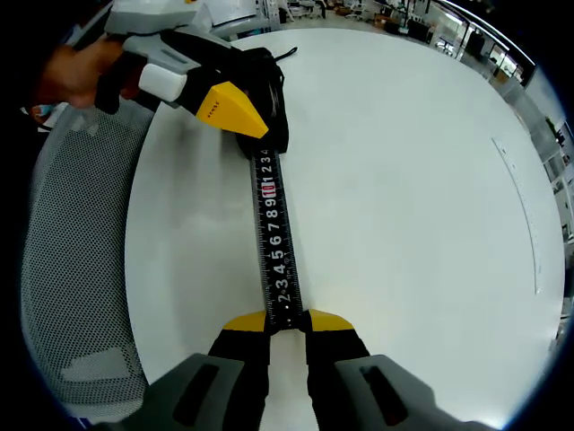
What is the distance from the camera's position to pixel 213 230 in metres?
0.148

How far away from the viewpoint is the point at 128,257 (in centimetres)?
14.8

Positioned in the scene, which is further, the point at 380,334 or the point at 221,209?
the point at 221,209

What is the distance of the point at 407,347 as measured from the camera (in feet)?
0.351

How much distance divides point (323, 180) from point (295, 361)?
5.70 inches

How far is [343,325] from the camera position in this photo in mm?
82

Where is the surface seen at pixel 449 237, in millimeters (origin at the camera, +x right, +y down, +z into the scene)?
(148, 14, 130)

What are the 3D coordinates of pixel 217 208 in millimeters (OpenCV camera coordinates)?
(-62, -11, 154)

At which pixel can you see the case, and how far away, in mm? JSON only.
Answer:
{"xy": [267, 100], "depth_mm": 113}

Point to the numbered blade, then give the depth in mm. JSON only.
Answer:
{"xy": [273, 233], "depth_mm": 126}

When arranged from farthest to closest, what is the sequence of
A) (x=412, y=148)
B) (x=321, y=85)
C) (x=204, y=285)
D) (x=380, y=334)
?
(x=321, y=85) → (x=412, y=148) → (x=204, y=285) → (x=380, y=334)

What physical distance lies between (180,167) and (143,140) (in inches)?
5.82

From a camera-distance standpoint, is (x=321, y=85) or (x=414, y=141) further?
(x=321, y=85)

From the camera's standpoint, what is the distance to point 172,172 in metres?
0.172

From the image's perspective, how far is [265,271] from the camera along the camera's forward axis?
118mm

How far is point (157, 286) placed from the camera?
0.449 feet

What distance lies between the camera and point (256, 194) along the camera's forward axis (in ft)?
0.444

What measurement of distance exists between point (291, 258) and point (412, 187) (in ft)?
0.414

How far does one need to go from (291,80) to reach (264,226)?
0.682 ft
